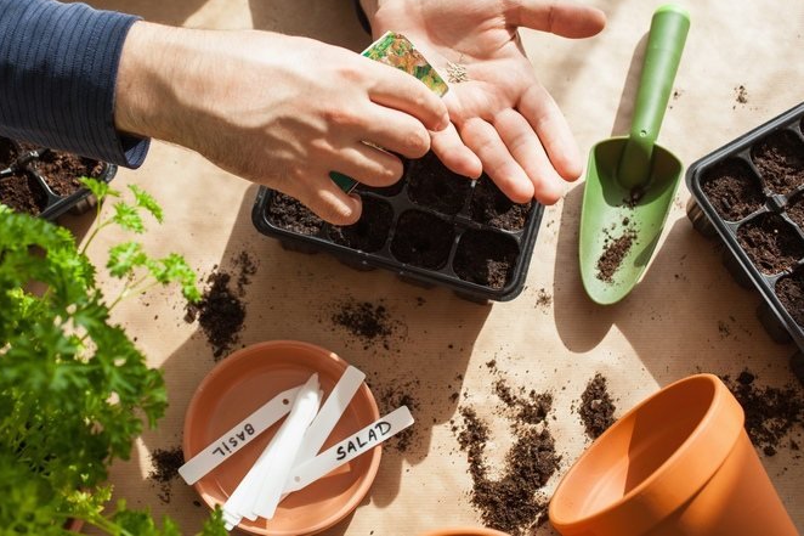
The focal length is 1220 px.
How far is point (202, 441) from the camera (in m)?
0.770
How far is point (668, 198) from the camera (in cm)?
80.2
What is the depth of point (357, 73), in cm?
67.6
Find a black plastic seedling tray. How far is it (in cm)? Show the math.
Location: (420, 232)
Edges: (253, 215), (534, 242)
Span in pixels = sqrt((534 - 253)**2 + (242 - 215)**2) = 282 px
Physical span ~ 17.8 cm
Distance from the camera = focal length * physical span / span in pixels = 1220 * 17.8 / 282 = 77.0 cm
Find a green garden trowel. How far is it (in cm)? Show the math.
Location: (633, 175)
Edges: (601, 304), (674, 5)
Span in pixels = sqrt((674 - 601)**2 + (304 - 5)**2) = 308 px
Physical span ~ 20.2 cm
Distance from the camera = focal length * physical span / span in pixels = 1220 * 20.2 / 308 = 80.0 cm
